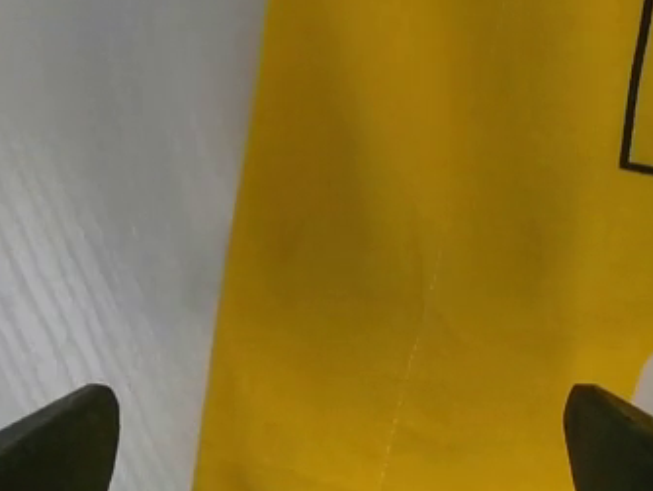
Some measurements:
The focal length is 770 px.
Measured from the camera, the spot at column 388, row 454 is 178 millimetres away.
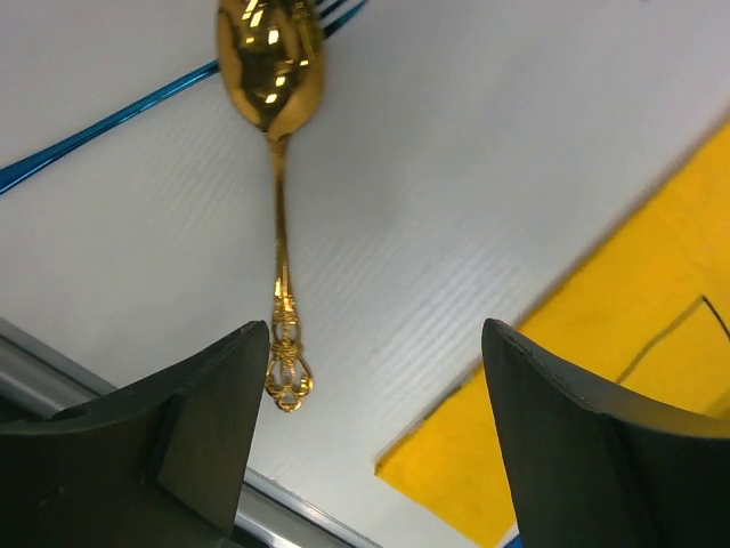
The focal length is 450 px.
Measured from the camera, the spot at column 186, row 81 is 190 millimetres away.
